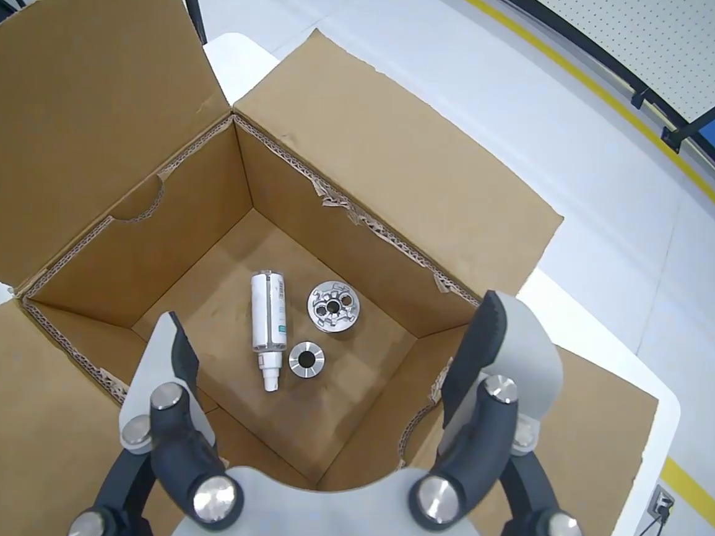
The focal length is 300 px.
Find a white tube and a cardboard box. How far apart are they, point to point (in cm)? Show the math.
White tube: at (267, 292), depth ≈ 35.7 cm
Cardboard box: at (124, 199), depth ≈ 24.7 cm
Gap across the image ≈ 12.7 cm
Depth gap = 35.7 - 24.7 = 11.0 cm
Distance = sqrt(gap across the image^2 + depth gap^2) = sqrt(12.7^2 + 11.0^2) = 16.8 cm
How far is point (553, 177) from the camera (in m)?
1.34
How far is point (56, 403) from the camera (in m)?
0.19
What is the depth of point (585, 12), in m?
1.40
